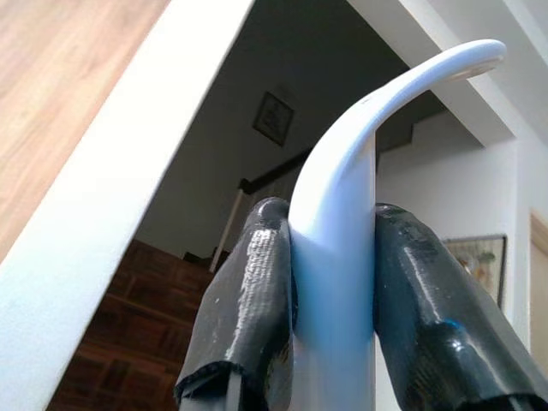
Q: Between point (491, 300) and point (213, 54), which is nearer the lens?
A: point (491, 300)
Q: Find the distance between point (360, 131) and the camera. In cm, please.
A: 7.6 cm
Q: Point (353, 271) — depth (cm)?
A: 7.7 cm
